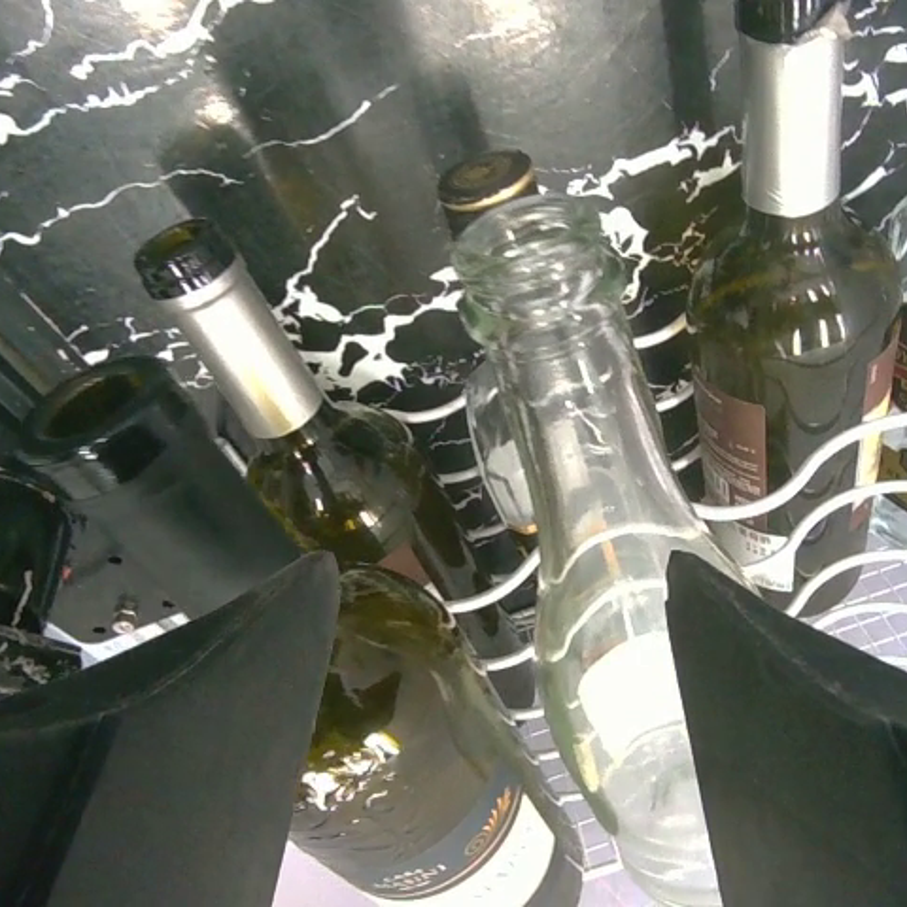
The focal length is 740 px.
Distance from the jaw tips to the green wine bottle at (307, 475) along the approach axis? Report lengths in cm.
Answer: 8.3 centimeters
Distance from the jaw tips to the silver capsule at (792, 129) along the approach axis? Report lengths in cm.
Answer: 12.5 centimeters
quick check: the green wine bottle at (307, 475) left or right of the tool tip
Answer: left
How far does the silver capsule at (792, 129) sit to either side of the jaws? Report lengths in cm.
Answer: 8.3 centimeters to the right
